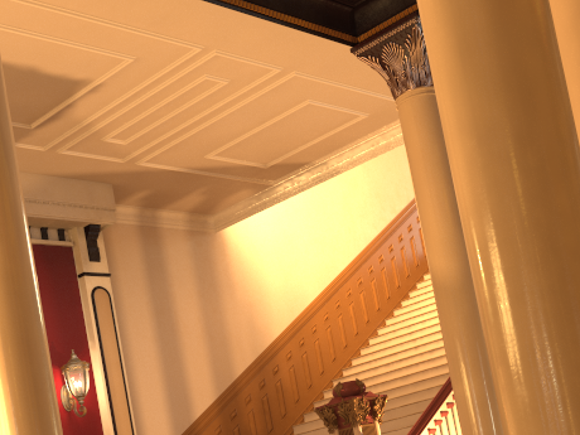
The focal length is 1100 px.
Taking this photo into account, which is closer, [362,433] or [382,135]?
[362,433]

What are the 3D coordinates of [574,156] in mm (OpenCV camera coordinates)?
(756, -153, 3041)

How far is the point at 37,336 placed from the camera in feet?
18.0

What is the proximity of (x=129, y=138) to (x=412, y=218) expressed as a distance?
7.71m

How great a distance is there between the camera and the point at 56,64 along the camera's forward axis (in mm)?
9546

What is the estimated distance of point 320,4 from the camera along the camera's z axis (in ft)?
29.8

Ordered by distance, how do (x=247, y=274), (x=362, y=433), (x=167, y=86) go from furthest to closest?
(x=247, y=274) > (x=167, y=86) > (x=362, y=433)

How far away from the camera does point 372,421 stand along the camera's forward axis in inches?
369

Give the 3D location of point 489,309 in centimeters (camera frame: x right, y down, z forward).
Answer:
(54, 25, 299)

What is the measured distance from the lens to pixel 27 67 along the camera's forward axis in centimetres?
948

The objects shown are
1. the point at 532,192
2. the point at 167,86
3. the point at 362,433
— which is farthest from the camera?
the point at 167,86

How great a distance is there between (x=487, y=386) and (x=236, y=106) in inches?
163

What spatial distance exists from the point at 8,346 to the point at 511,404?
10.4ft

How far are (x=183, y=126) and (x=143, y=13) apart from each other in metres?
2.41

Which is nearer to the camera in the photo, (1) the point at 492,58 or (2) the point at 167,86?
(1) the point at 492,58

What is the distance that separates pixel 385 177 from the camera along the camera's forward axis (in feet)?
58.8

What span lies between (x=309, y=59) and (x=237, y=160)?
2.41m

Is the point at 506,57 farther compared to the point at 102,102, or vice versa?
the point at 102,102

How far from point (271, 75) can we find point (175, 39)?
1.31 metres

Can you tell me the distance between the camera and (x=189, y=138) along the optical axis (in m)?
11.7

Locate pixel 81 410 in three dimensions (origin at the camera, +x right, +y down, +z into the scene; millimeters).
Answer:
(-2177, 2010, 11370)

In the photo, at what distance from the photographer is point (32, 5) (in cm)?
850

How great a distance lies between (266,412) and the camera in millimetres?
14110
